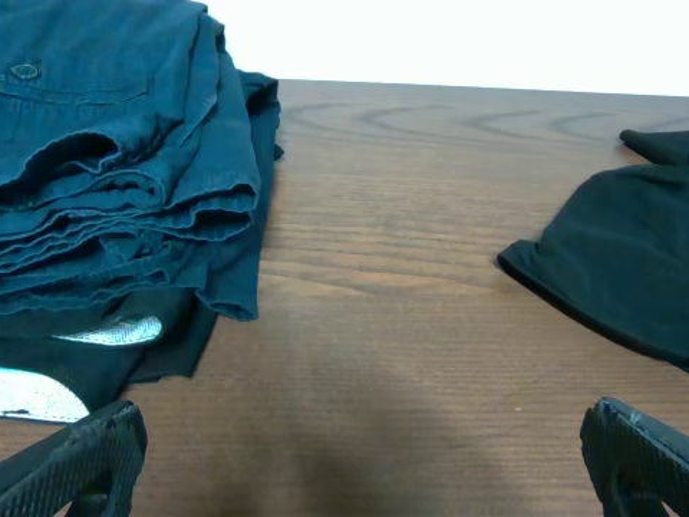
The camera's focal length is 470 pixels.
The black fabric @ (673, 257) is positioned to the gripper's right.
Depth-wise, along the approach, the black fabric @ (673, 257) lies in front of the fingers by 9.0 inches.
